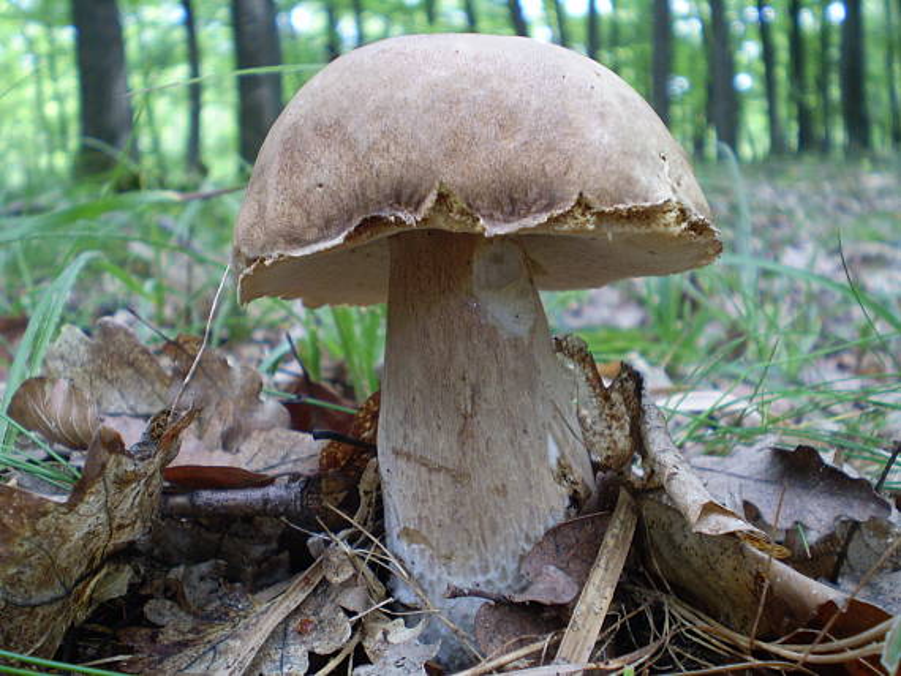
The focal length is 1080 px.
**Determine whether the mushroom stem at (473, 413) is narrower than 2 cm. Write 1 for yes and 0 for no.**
0

